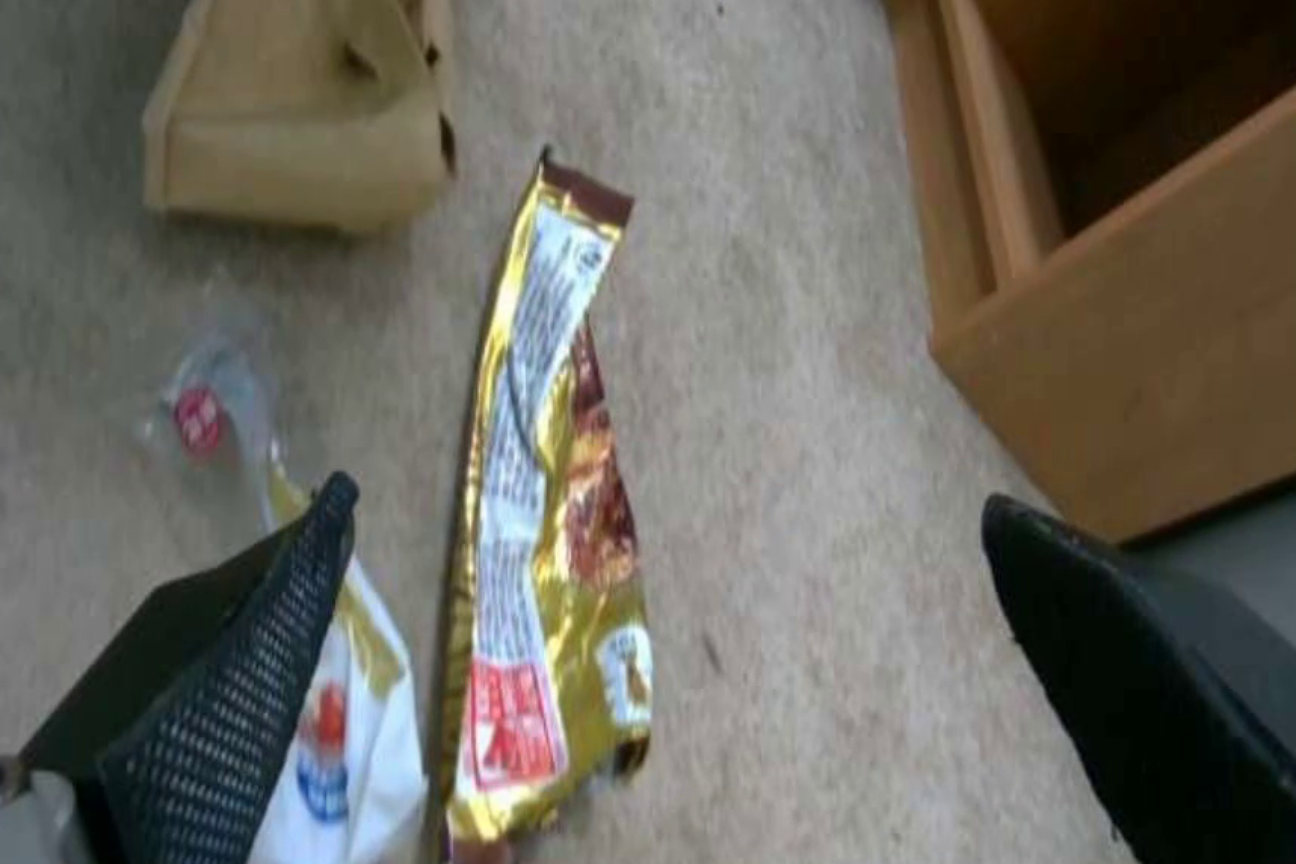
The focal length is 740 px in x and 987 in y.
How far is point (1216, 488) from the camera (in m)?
0.645
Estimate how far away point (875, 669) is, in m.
0.404
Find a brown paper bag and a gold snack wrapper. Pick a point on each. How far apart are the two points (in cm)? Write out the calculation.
Brown paper bag: pixel (293, 108), depth ≈ 21.1 cm
Gold snack wrapper: pixel (549, 515), depth ≈ 27.3 cm
Gap across the image ≈ 11.0 cm
Depth gap = 27.3 - 21.1 = 6.2 cm
Distance = √(gap across the image² + depth gap²) = √(11.0² + 6.2²) = 12.6 cm
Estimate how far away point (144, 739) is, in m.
0.073
